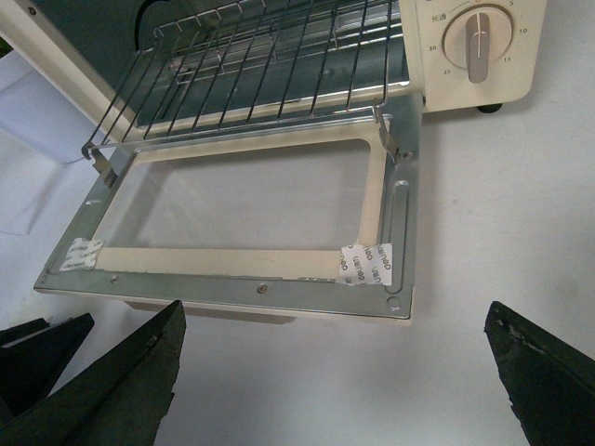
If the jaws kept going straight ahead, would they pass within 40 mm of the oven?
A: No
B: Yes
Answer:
A
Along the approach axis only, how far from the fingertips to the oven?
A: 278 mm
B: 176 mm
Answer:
B
